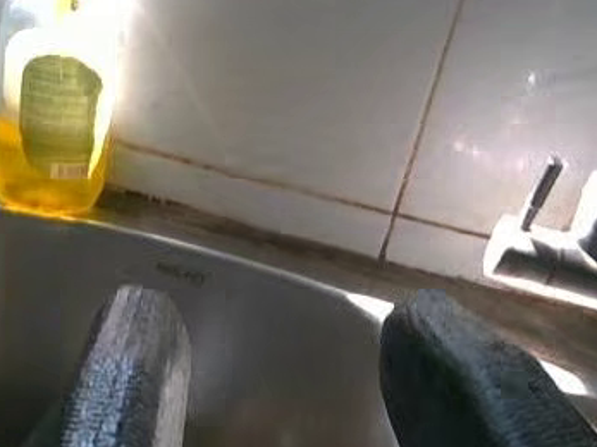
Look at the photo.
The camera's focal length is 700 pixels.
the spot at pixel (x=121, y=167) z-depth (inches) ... 18.4
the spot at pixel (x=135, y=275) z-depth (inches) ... 16.6
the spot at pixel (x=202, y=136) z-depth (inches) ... 18.0
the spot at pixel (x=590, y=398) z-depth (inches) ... 14.2
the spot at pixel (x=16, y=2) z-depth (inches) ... 15.3
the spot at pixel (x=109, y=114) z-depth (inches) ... 16.3
